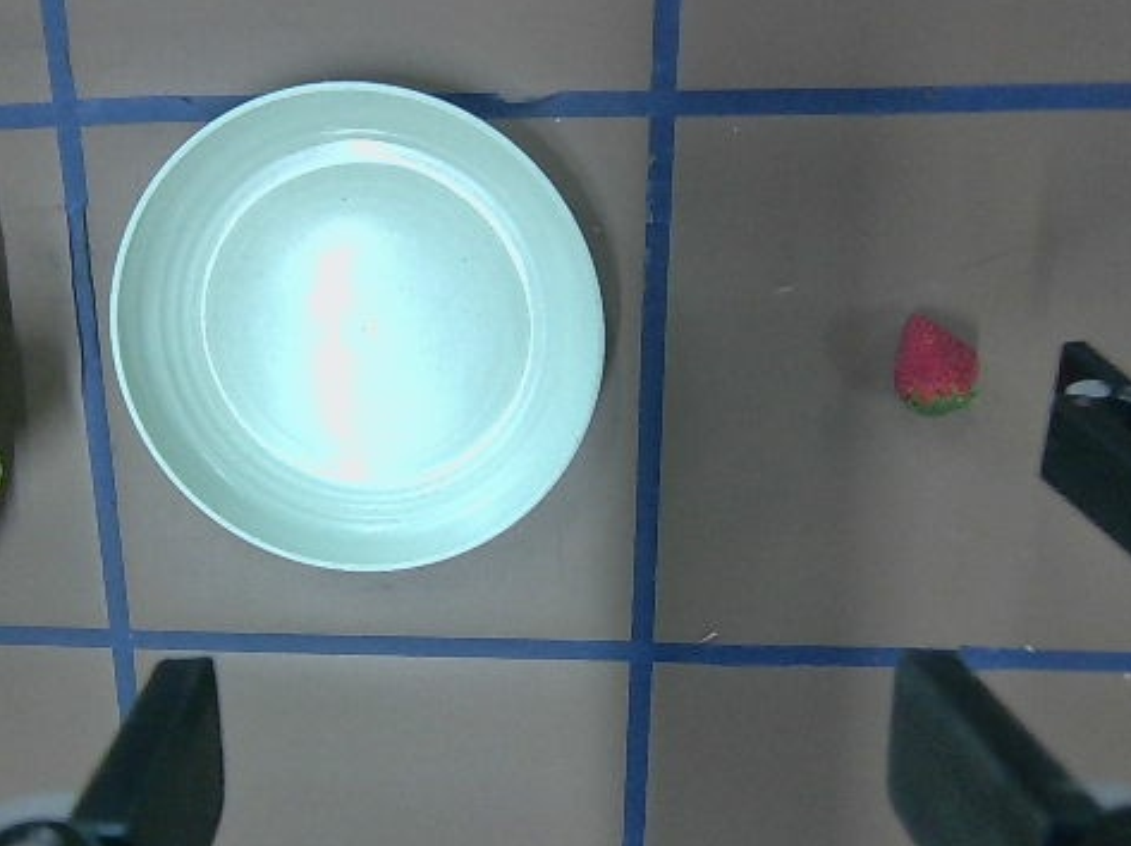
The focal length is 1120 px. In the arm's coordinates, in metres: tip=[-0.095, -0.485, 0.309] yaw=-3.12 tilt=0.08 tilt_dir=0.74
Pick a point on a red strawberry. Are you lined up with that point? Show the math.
Red strawberry: pixel (936, 362)
Going straight down, the gripper lands at: (563, 311)
Gap right in the picture ≈ 0.143 m
Gap up in the picture ≈ -0.019 m
Picture right, in the arm's axes = (cos(yaw), sin(yaw)) = (cos(-3.12), sin(-3.12)) = (-1.000, -0.022)
Picture up, in the arm's axes = (-sin(yaw), cos(yaw)) = (0.022, -1.000)
Move = gap right × picture right + gap up × picture up = 0.143 × (-1.000, -0.022) + (-0.019) × (0.022, -1.000) = (-0.143, 0.016) m
New position = tip + move = (-0.095, -0.485) + (-0.143, 0.016) = (-0.238, -0.469) m
Distance to move = √((-0.143)² + 0.016²) = 0.144 m
Lined up (within 0.02 m)? 0.144 ≥ 0.02, so no
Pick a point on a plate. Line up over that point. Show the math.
Plate: pixel (355, 307)
Going straight down, the gripper lands at: (563, 311)
Gap right in the picture ≈ -0.085 m
Gap up in the picture ≈ 0.001 m
Picture right, in the arm's axes = (cos(yaw), sin(yaw)) = (cos(-3.12), sin(-3.12)) = (-1.000, -0.022)
Picture up, in the arm's axes = (-sin(yaw), cos(yaw)) = (0.022, -1.000)
Move = gap right × picture right + gap up × picture up = -0.085 × (-1.000, -0.022) + 0.001 × (0.022, -1.000) = (0.085, 0.001) m
New position = tip + move = (-0.095, -0.485) + (0.085, 0.001) = (-0.010, -0.484) m
Distance to move = √(0.085² + 0.001²) = 0.085 m
Lined up before moving (within 0.02 m)? 0.085 ≥ 0.02, so no
